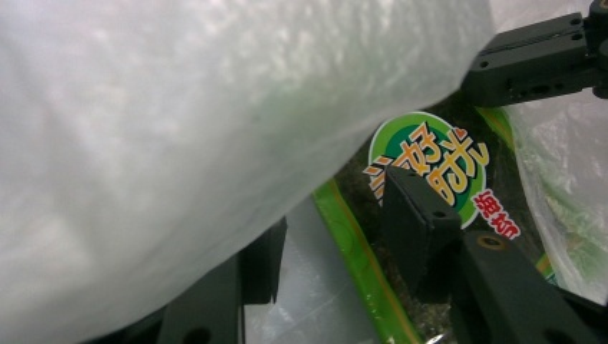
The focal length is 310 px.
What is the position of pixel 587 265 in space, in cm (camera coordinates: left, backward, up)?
(-12.5, -13.6, -4.1)

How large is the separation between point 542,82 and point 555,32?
0.025 metres

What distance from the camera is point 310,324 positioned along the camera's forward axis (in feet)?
0.343

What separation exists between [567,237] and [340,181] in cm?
11.9

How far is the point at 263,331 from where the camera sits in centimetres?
10.0

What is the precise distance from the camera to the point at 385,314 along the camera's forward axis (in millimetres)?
97

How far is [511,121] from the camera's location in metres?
0.139

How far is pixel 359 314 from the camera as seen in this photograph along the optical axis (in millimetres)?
106

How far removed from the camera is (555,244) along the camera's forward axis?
133mm

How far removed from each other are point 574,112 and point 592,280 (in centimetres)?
8.3

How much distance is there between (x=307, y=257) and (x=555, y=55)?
107 mm

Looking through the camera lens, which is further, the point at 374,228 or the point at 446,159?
the point at 446,159

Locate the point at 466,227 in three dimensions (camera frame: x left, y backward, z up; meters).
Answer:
(-0.061, -0.117, -0.021)

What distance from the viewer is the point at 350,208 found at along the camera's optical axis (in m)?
0.096

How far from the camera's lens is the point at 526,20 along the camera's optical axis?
0.167 meters

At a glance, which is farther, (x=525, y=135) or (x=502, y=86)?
(x=525, y=135)

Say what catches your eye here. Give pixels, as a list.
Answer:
- packet (429, 172)
